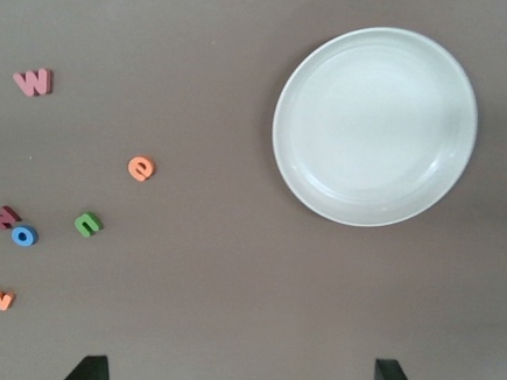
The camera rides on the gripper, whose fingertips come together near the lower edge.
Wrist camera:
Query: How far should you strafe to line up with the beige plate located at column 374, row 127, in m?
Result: 0.115 meters right
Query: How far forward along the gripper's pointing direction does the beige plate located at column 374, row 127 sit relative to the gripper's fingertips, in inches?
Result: around 12.2 inches
